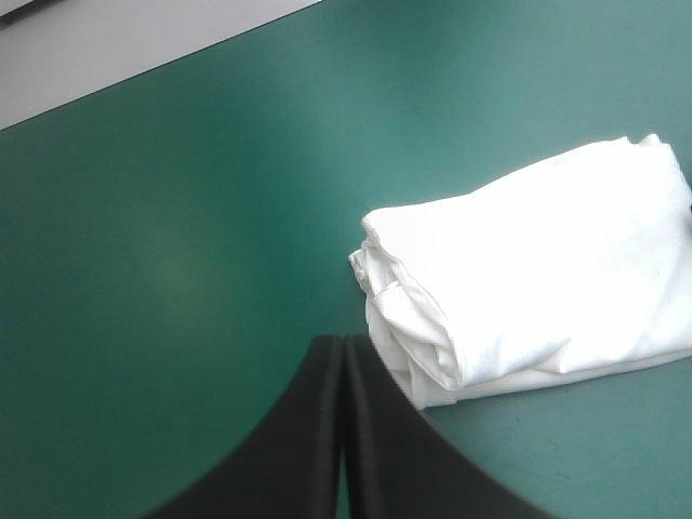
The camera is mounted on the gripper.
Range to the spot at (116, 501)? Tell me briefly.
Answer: Looks like 420 mm.
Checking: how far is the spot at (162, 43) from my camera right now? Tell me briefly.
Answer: I'd say 1758 mm.
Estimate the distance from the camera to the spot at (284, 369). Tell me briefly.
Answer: About 432 mm.
